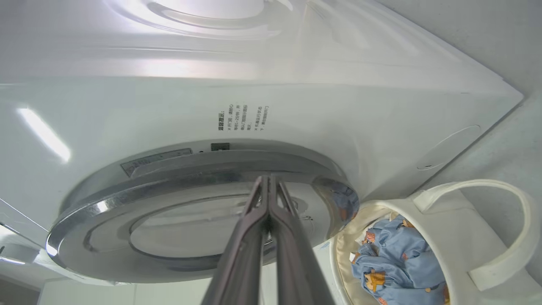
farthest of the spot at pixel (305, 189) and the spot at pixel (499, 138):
the spot at pixel (499, 138)
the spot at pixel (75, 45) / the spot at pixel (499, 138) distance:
58.3 cm
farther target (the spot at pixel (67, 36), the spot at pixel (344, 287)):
the spot at pixel (344, 287)
